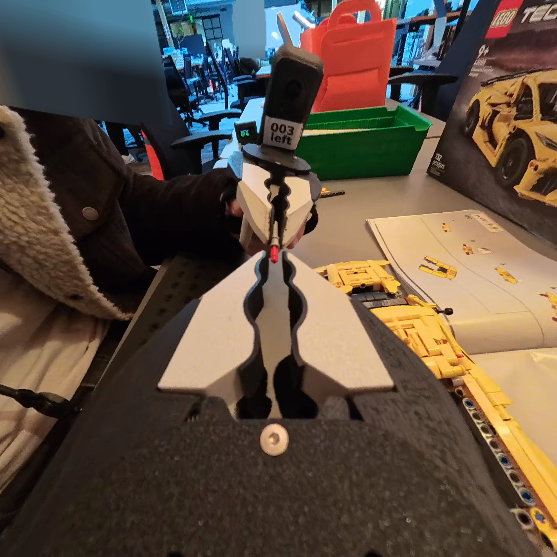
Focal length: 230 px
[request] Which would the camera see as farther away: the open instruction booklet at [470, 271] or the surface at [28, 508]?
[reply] the open instruction booklet at [470, 271]
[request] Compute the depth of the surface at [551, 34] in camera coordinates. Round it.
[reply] about 0.30 m
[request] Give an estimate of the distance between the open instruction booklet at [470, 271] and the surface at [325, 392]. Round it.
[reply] about 0.33 m
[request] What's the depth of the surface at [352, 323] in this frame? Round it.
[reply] about 0.08 m
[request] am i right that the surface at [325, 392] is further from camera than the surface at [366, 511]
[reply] yes
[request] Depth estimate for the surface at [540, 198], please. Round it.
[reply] about 0.34 m
